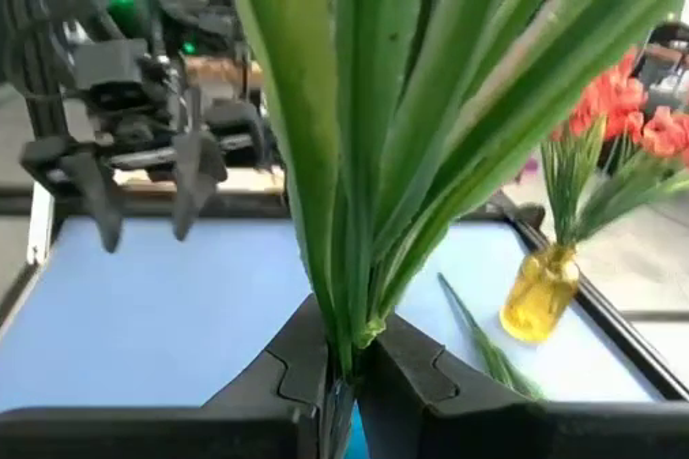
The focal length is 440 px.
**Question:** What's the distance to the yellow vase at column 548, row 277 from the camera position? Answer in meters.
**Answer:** 0.500 meters

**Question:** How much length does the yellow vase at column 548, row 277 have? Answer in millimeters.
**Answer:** 124 millimeters

